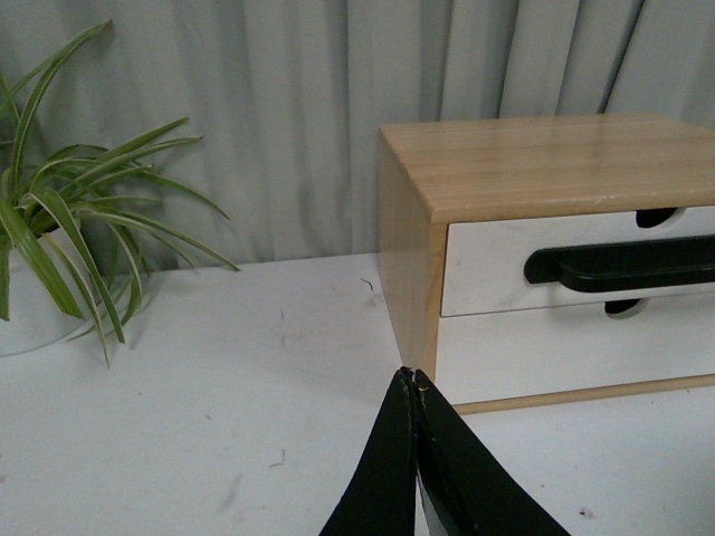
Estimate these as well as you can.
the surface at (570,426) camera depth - 39.3cm
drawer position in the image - (492,262)
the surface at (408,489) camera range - 6.6cm
